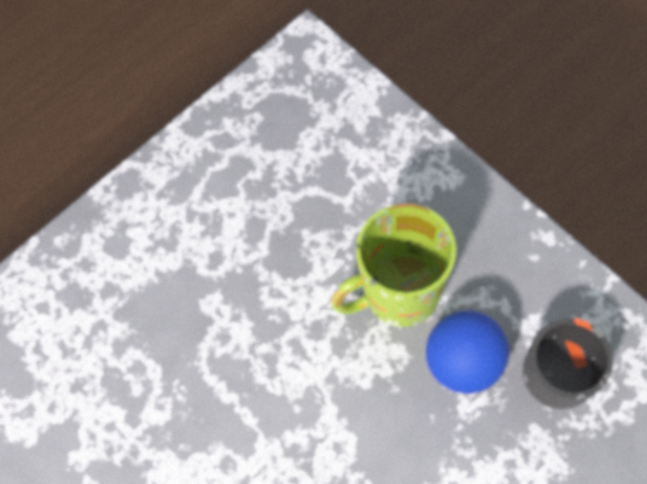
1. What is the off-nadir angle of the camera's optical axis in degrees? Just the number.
23
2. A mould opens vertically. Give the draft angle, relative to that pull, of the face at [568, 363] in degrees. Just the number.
90
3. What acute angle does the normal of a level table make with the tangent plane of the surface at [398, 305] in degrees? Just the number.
3
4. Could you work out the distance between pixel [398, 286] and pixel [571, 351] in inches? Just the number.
6.1
